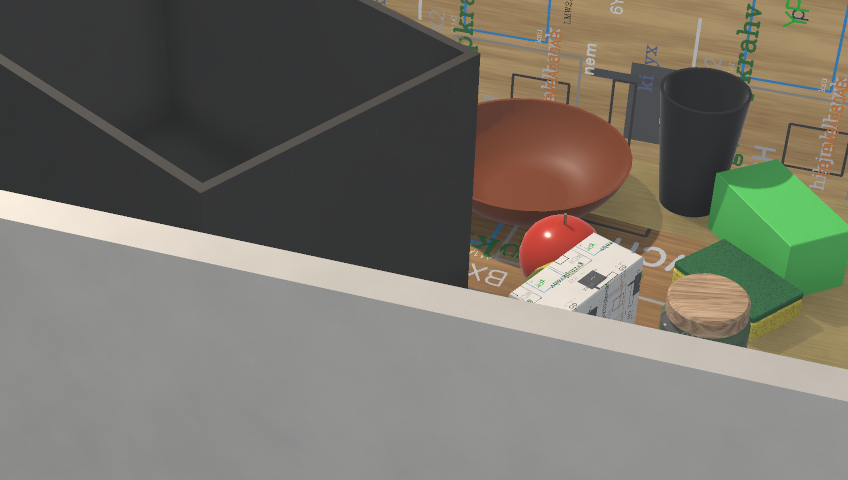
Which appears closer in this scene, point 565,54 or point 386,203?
point 386,203

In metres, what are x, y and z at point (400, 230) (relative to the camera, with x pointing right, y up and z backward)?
(-0.017, 0.007, -1.161)

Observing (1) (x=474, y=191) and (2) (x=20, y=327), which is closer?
(2) (x=20, y=327)

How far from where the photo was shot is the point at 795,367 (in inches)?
25.27

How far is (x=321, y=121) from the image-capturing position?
1.30 m

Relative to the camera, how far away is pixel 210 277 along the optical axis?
69.3 cm

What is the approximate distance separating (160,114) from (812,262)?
1.990 feet

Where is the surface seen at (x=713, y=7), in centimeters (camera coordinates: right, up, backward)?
(31.2, 25.1, -168.7)

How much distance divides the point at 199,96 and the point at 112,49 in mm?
90

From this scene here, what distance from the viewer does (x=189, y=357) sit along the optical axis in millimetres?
726

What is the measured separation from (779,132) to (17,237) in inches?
46.94

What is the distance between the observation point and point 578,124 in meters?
1.41

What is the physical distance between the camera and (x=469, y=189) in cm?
120.5

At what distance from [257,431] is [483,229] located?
24.37 inches

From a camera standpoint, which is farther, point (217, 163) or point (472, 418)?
point (217, 163)

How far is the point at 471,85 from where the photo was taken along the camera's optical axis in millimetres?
1147

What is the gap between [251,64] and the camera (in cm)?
133.7

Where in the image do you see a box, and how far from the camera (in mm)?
[780, 225], 1255 mm
